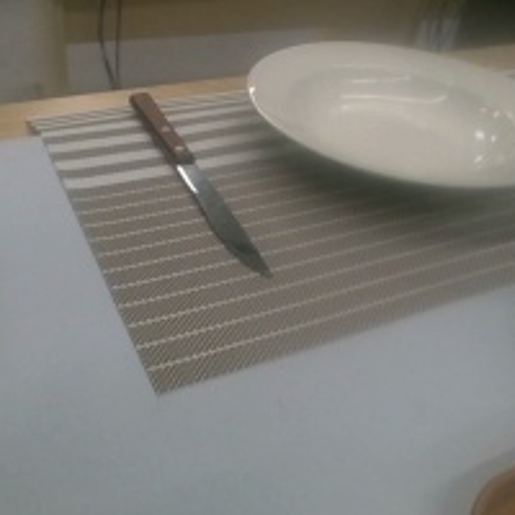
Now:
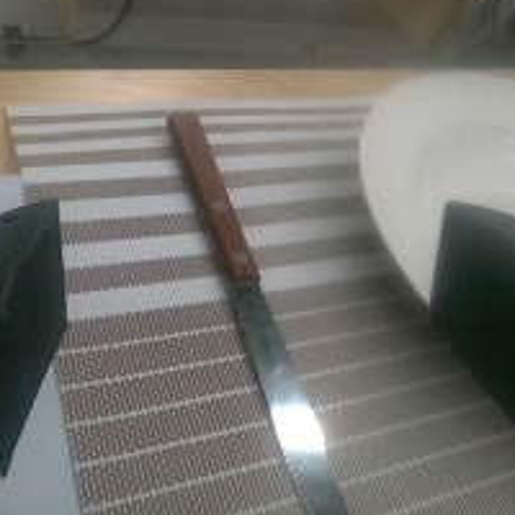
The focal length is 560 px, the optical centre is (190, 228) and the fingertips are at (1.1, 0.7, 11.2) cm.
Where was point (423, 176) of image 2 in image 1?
[295, 97]
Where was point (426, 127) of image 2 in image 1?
[292, 71]
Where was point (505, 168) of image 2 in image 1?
[349, 87]
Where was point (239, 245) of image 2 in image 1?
[177, 143]
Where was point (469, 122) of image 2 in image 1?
[322, 66]
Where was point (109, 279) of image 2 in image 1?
[102, 171]
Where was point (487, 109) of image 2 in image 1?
[333, 58]
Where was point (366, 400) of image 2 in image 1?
[269, 206]
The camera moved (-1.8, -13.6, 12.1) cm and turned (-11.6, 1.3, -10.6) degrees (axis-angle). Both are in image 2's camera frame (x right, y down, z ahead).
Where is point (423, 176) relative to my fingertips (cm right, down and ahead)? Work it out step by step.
Same point in image 1: (295, 97)
Lens distortion: small
Corrected for the turn = (295, 97) rotated by (11.6, -1.3, 10.6) degrees = (323, -6)
Shift in y = -6 - 176 = -182 px
Pixels from centre = -6 - 228 = -234 px
Depth = (focal length · move down - pixels from centre · move ahead) / shift = (560 · (-13.6) - (-234) · 12.1) / (-182) = (-7616 - (-2831.4)) / (-182) = -4784.6 / (-182) = 26.3 cm
Right of the camera = (x - centre x) · depth / focal length = (423 - 190) · 26.3 / 560 = 10.9 cm
Down from the camera = (y - centre y) · depth / focal length = (176 - 228) · 26.3 / 560 = -2.4 cm
From the fingertips = (right, down, depth) - fingertips = (10.9, -2.4, 26.3) - (1.1, 0.7, 11.2) = (9.8, -3.1, 15.1) cm
Between the fingers? no
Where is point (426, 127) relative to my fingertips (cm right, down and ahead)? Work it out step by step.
Same point in image 1: (292, 71)
Lens distortion: small
Corrected for the turn = (292, 71) rotated by (11.6, -1.3, 10.6) degrees = (327, -36)
Shift in y = -36 - 127 = -163 px
Pixels from centre = -36 - 228 = -264 px
Depth = (focal length · move down - pixels from centre · move ahead) / shift = (560 · (-13.6) - (-264) · 12.1) / (-163) = (-7616 - (-3194.4)) / (-163) = -4421.6 / (-163) = 27.1 cm
Right of the camera = (x - centre x) · depth / focal length = (426 - 190) · 27.1 / 560 = 11.4 cm
Down from the camera = (y - centre y) · depth / focal length = (127 - 228) · 27.1 / 560 = -4.9 cm
From the fingertips = (right, down, depth) - fingertips = (11.4, -4.9, 27.1) - (1.1, 0.7, 11.2) = (10.3, -5.6, 15.9) cm
Between the fingers? no
